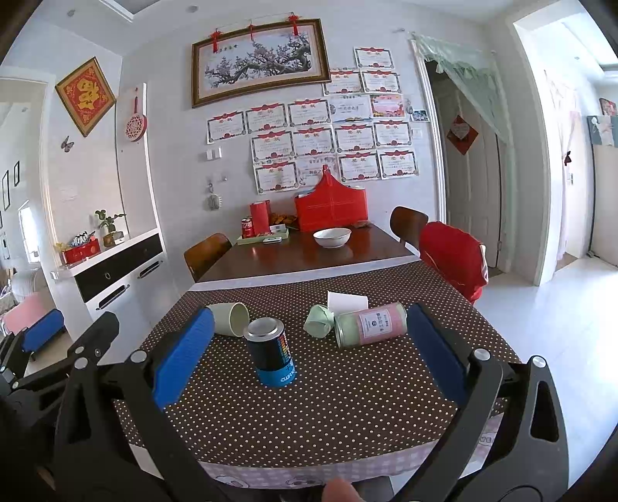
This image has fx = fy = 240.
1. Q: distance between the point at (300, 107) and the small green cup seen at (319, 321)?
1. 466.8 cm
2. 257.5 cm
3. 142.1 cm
3. 142.1 cm
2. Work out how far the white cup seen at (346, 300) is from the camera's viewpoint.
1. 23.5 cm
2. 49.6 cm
2. 49.6 cm
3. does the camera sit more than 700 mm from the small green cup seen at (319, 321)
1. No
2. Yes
1. No
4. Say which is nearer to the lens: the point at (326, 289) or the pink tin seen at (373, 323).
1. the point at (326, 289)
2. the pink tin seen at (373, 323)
2. the pink tin seen at (373, 323)
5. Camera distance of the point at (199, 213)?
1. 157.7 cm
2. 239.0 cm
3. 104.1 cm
1. 157.7 cm
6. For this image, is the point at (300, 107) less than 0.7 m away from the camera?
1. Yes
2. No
2. No
